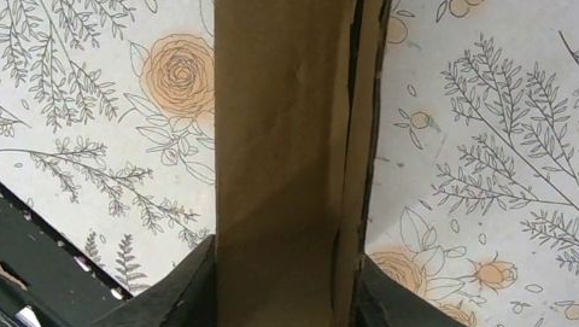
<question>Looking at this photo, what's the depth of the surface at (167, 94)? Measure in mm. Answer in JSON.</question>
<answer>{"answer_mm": 251}</answer>
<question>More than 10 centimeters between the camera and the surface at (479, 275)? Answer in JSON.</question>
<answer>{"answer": true}</answer>
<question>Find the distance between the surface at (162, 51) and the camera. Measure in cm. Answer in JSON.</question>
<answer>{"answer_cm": 24.5}</answer>
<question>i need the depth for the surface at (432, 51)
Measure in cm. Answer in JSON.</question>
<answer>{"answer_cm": 23.5}</answer>
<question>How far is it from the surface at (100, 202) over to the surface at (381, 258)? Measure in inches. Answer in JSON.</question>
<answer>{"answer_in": 5.9}</answer>
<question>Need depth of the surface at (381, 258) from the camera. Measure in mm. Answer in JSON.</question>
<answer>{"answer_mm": 268}</answer>
